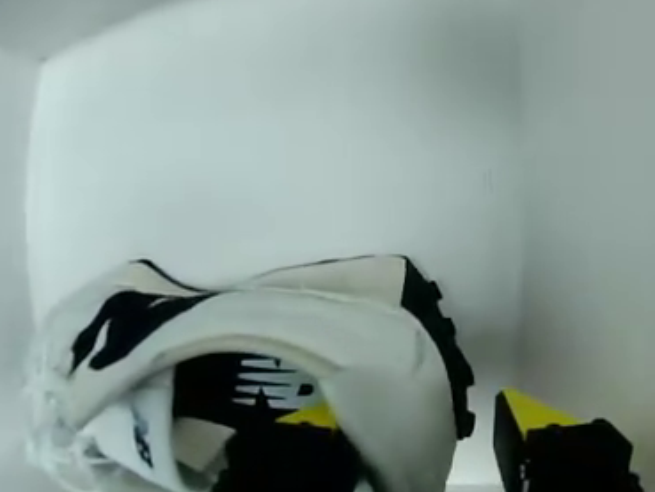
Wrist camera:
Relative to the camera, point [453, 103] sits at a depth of 161 millimetres.
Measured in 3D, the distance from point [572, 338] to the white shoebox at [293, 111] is 161 millimetres.
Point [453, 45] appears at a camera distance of 158 millimetres.
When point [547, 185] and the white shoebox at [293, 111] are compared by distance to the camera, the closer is point [547, 185].
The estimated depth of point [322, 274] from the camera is 177 millimetres.
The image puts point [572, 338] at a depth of 110 millimetres.
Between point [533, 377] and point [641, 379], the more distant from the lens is point [533, 377].
